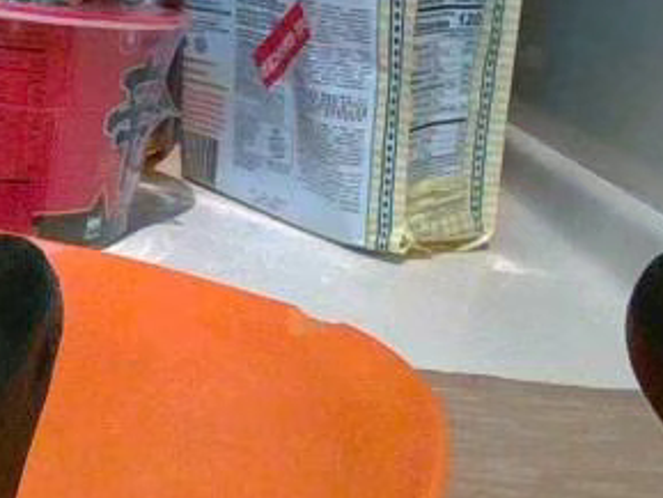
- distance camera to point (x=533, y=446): 23.7cm
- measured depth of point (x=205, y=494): 17.9cm
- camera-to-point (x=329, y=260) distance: 36.4cm
